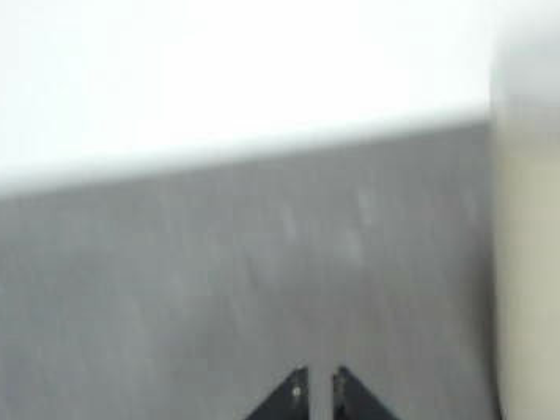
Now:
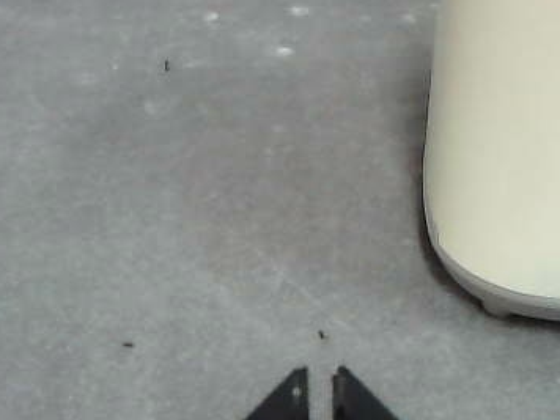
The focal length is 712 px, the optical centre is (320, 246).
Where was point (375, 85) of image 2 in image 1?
[445, 284]
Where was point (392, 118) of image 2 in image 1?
[464, 317]
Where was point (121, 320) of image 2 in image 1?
out of view
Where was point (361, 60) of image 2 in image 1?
[429, 260]
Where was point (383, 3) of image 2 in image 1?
[445, 203]
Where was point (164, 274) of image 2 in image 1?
out of view
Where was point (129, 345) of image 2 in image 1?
out of view
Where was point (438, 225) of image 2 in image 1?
out of view
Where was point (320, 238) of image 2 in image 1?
out of view
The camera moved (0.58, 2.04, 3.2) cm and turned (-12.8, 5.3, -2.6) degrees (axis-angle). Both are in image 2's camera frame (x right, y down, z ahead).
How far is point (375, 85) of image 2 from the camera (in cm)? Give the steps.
Same point in image 1: (445, 284)
Lens distortion: small
With the camera's turn undone = (445, 284) rotated by (12.8, -5.3, 2.6) degrees = (381, 128)
Shift in y = 128 − 85 = 43 px
Pixels from centre = 128 − 246 = -118 px
Depth = (focal length × move down − pixels from centre × move ahead) / shift = (712 × 2.04 − (-118) × 3.2) / 43 = (1452.48 − (-377.6)) / 43 = 1830.08 / 43 = 42.6 cm
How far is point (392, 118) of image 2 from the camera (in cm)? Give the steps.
Same point in image 1: (464, 317)
Lens distortion: small
With the camera's turn undone = (464, 317) rotated by (12.8, -5.3, 2.6) degrees = (397, 162)
Shift in y = 162 − 118 = 44 px
Pixels from centre = 162 − 246 = -84 px
Depth = (focal length × move down − pixels from centre × move ahead) / shift = (712 × 2.04 − (-84) × 3.2) / 44 = (1452.48 − (-268.8)) / 44 = 1721.28 / 44 = 39.1 cm
